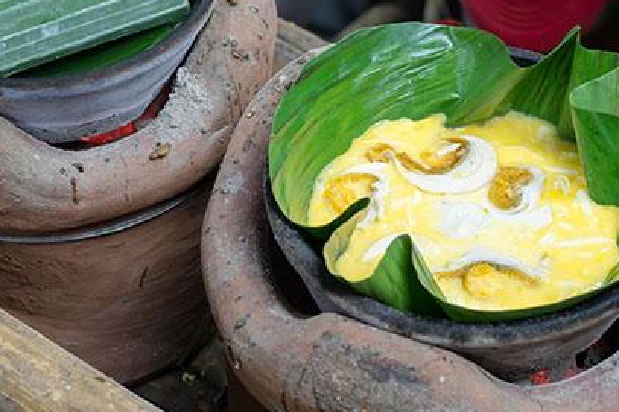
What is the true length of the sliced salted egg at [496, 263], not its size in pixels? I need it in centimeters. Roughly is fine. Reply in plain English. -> My estimate is 4 cm.
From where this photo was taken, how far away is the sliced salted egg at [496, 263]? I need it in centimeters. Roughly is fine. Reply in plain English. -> Roughly 95 cm.
